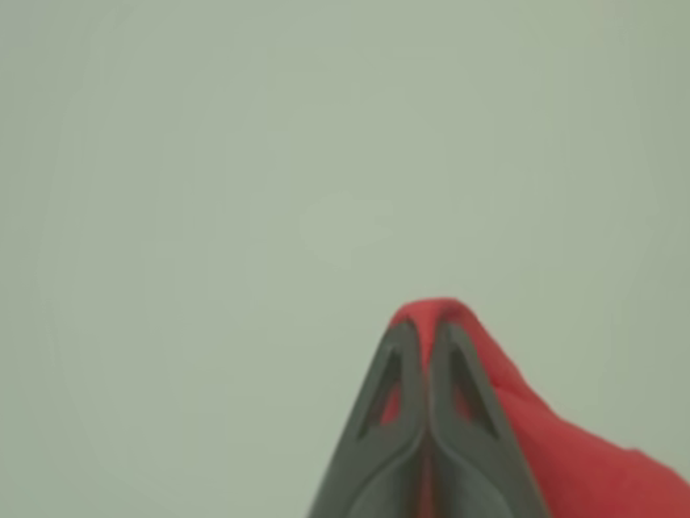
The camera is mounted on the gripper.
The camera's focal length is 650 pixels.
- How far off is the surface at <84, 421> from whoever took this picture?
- About 457 mm.
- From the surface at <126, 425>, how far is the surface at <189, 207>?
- About 163 mm.
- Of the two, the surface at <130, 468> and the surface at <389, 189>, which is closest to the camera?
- The surface at <130, 468>.
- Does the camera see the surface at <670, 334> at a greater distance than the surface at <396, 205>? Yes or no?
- Yes.
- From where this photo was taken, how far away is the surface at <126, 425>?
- About 465 mm.
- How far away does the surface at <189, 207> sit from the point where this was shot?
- About 509 mm.
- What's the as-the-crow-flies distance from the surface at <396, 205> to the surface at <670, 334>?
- About 369 mm.
